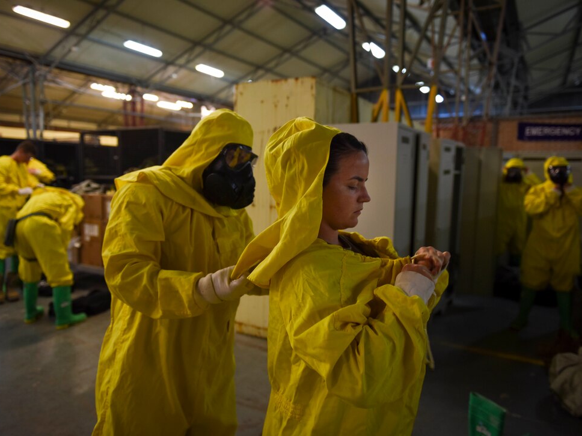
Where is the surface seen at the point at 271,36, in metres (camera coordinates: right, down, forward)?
(-0.58, -5.34, 11.60)

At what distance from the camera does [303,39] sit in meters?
12.4

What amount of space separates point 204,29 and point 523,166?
8.41 meters

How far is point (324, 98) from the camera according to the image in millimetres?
3351

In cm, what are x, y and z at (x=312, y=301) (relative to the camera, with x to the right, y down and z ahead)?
(5, 19, 87)

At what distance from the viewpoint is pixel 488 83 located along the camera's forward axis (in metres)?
8.49

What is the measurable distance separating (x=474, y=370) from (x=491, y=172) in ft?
9.16

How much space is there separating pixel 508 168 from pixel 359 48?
9.97 metres

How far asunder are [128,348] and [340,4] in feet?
33.8

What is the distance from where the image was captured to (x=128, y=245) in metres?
1.34

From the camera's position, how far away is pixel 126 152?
5538 mm

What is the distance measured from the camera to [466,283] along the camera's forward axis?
17.1ft

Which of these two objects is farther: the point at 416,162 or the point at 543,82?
the point at 543,82

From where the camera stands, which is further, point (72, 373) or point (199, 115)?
point (199, 115)

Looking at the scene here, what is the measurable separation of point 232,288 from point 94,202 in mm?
4343

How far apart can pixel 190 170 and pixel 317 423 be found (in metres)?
1.06

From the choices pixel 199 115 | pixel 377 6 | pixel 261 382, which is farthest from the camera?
pixel 199 115

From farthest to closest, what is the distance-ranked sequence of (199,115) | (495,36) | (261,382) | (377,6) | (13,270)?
(199,115) → (377,6) → (495,36) → (13,270) → (261,382)

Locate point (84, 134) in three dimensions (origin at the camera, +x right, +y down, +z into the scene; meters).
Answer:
(-3.18, -1.28, 5.98)

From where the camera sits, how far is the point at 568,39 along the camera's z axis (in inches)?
385

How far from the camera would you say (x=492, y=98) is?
13698mm

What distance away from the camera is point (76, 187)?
5495mm

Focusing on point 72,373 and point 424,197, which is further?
point 424,197
